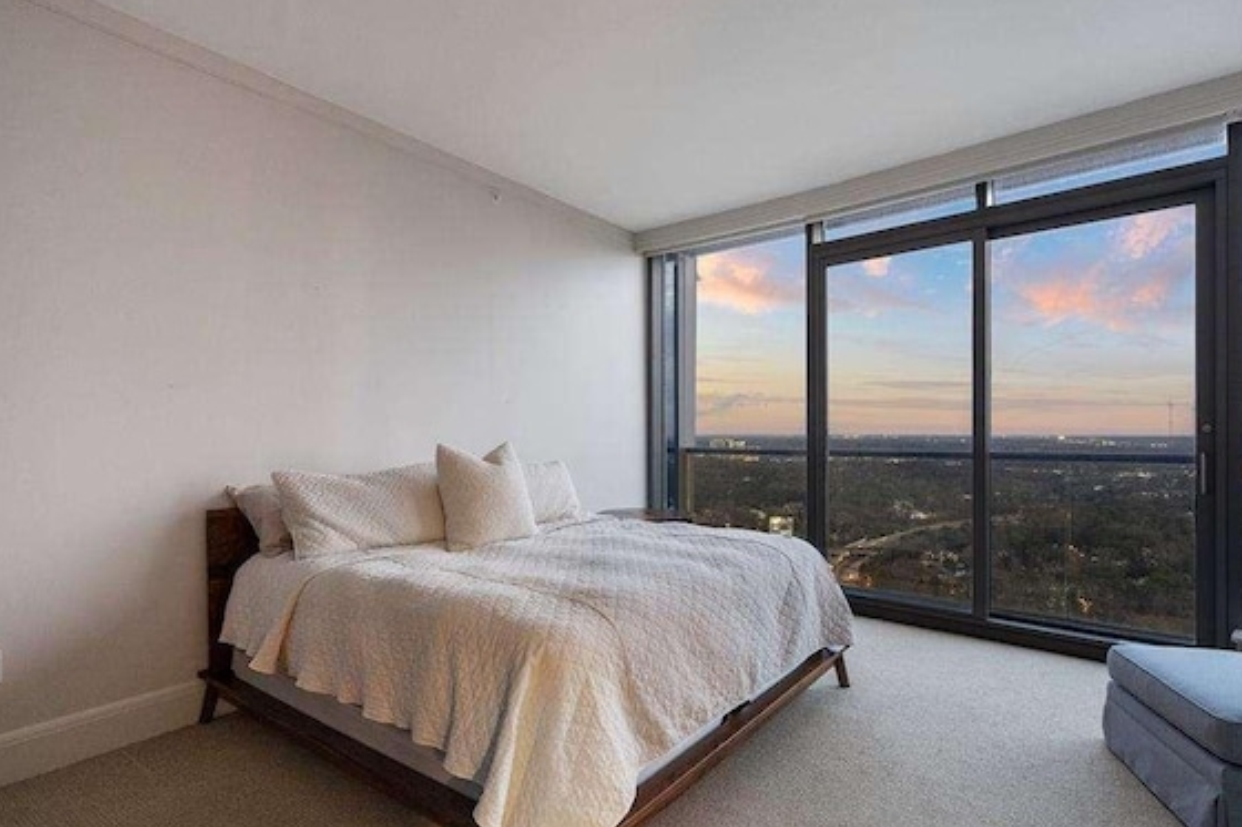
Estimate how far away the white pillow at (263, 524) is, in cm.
244.9
